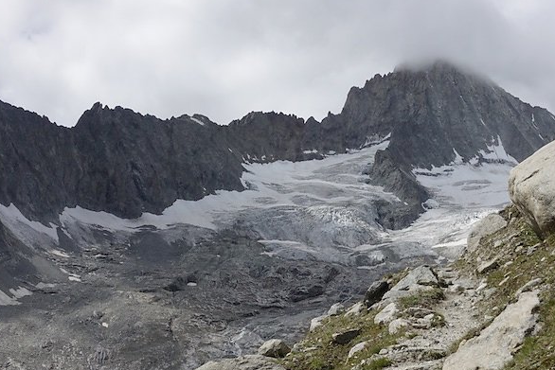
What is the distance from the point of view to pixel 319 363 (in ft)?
65.8

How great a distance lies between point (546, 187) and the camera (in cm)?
2145

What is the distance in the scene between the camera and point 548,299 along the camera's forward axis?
1285 centimetres

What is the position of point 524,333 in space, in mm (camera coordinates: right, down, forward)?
(4894, 2952, 11757)

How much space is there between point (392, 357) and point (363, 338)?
433cm

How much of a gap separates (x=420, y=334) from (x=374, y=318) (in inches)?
177

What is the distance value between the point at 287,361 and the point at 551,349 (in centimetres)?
1276

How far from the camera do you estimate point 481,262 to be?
25898 millimetres

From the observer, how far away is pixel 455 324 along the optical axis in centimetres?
1839

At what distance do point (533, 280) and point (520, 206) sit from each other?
7.99m

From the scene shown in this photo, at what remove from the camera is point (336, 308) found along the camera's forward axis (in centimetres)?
3481

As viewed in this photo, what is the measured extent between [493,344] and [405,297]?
11.2 metres

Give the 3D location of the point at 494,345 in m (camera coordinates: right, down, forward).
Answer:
(4.39, 3.26, 12.01)

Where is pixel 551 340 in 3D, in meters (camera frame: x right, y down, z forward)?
(4.89, 2.77, 10.54)

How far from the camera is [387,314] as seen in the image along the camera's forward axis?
2157 cm

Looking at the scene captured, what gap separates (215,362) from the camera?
2134cm

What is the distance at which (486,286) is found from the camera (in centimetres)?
2140

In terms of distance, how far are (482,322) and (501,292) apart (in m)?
3.43
